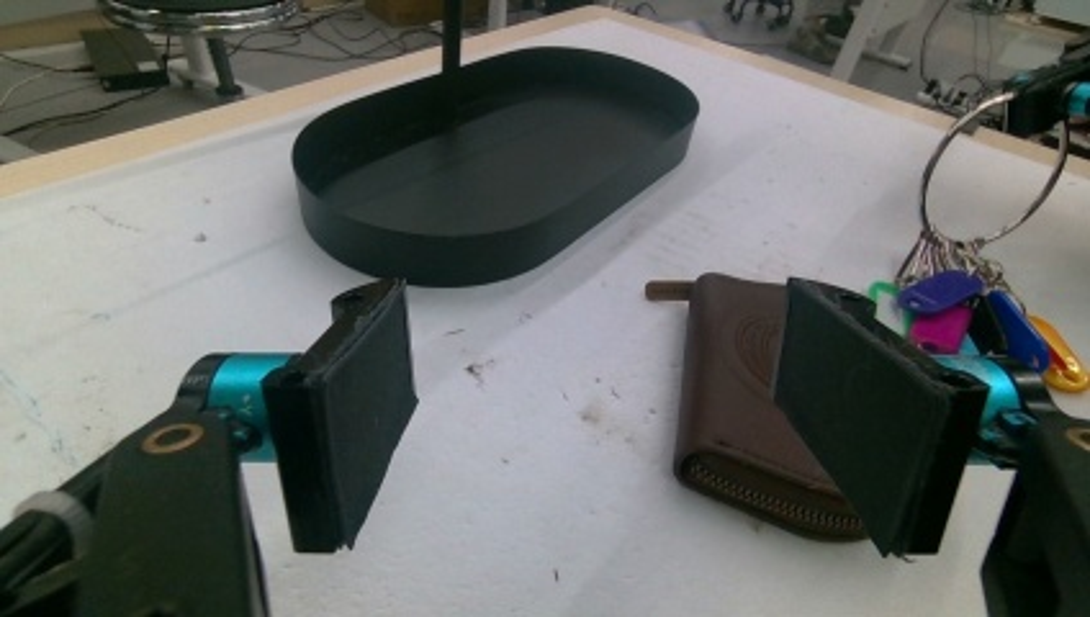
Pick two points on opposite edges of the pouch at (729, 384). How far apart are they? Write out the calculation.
Physical size ≈ 10.7 cm
Edge pixels: (696, 279), (775, 524)
Size in the image = √((775 − 696)² + (524 − 279)²) = 257 px
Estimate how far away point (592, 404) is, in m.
0.223
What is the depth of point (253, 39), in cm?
205.8
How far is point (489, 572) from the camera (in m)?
0.171
